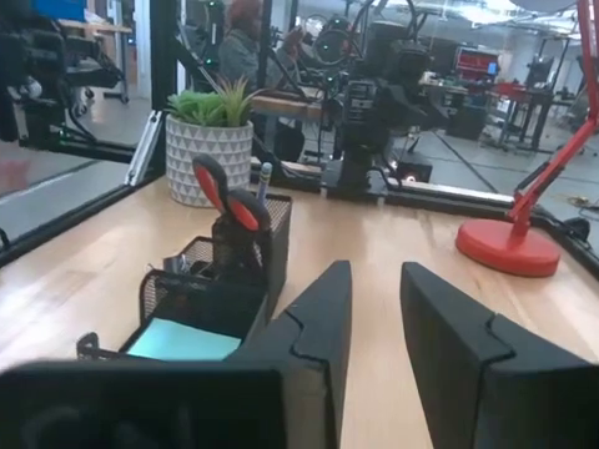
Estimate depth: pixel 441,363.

7.5 cm

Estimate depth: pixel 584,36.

50.0 cm

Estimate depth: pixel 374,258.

53.9 cm

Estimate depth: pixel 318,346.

6.4 cm

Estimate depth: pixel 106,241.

51.6 cm

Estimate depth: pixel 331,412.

7.3 cm

